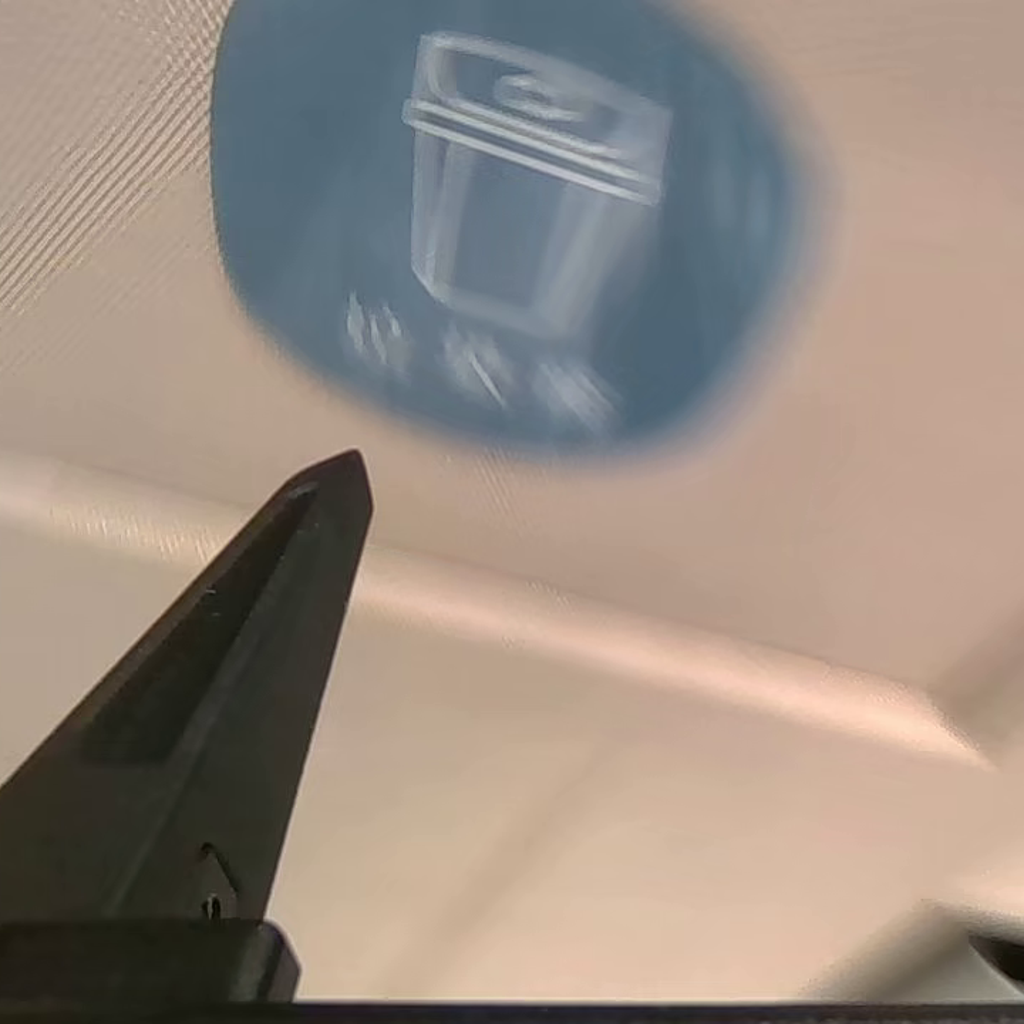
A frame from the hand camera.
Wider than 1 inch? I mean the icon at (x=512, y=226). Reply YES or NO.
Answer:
YES.
